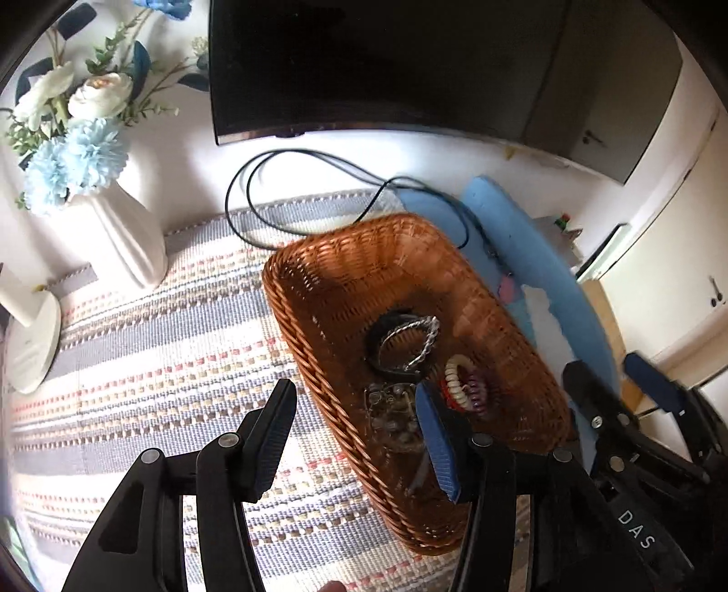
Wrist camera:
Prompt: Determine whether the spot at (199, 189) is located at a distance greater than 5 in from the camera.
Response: yep

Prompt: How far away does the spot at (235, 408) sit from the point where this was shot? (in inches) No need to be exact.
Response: around 9 in

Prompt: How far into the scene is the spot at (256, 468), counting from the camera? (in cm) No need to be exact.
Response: around 7 cm

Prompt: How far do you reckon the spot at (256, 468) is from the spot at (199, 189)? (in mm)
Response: around 350 mm

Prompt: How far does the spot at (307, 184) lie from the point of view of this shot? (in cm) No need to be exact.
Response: around 36 cm

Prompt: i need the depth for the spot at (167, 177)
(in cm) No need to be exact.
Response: around 26 cm

